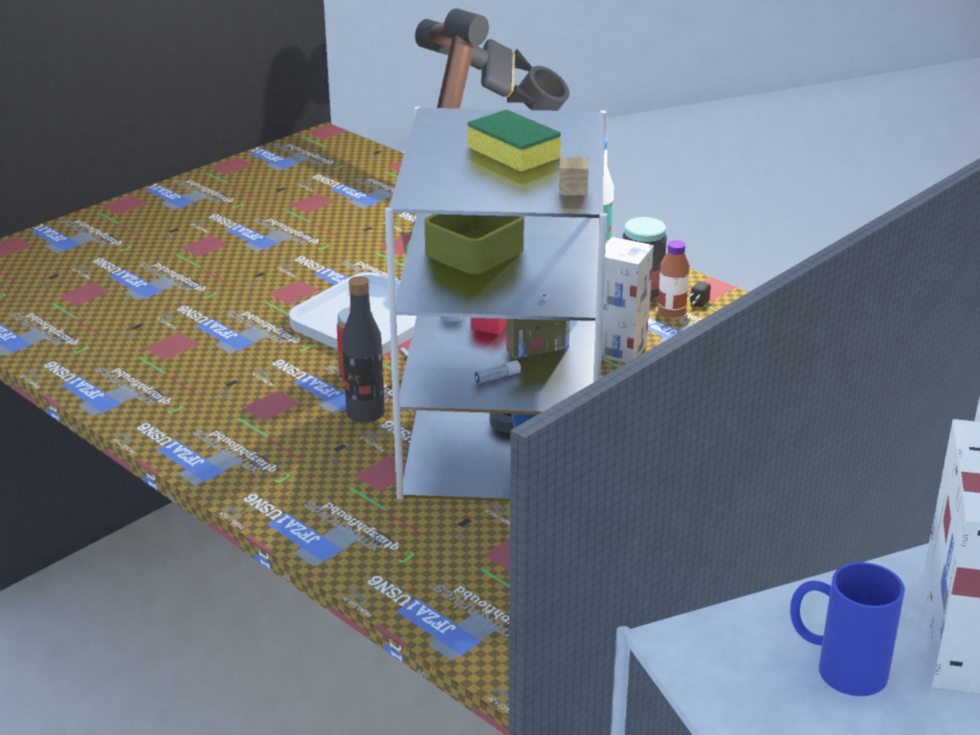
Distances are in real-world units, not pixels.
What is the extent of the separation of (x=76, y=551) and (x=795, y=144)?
302.4 centimetres

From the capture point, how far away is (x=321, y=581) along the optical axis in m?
1.95

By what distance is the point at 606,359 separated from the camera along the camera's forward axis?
8.002 feet

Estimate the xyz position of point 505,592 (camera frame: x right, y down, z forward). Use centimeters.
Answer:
(2.1, 29.4, 193.4)

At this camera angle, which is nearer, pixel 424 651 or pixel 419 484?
pixel 424 651

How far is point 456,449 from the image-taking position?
2.21 meters

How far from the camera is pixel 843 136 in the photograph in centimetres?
525.9

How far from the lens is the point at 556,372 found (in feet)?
6.92

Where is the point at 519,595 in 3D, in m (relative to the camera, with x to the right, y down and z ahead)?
(0.032, 0.248, 1.609)

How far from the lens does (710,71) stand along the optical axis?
5487 mm

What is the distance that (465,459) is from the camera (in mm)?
2183

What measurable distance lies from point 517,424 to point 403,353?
37.3 centimetres

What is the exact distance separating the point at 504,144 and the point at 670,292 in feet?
2.13

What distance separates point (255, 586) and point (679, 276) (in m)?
1.21

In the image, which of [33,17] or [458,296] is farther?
[33,17]

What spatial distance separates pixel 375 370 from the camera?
2.24 m

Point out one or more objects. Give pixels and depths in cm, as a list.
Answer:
- battery (497, 371): 208.2 cm
- bin (472, 250): 202.6 cm
